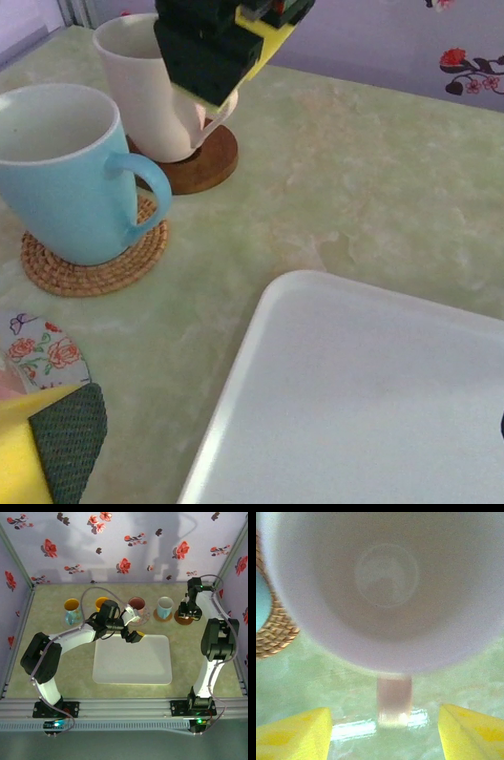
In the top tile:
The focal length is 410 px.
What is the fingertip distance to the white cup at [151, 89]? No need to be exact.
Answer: 282 millimetres.
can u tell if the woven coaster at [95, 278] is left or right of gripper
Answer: Left.
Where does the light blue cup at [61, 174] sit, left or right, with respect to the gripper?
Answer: Left.
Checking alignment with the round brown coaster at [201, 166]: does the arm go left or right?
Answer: Left.
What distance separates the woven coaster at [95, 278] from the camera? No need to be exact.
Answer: 298 millimetres.
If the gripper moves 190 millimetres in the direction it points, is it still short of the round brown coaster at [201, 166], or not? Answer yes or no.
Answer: Yes.
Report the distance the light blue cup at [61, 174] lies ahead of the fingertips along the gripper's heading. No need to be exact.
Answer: 145 millimetres.
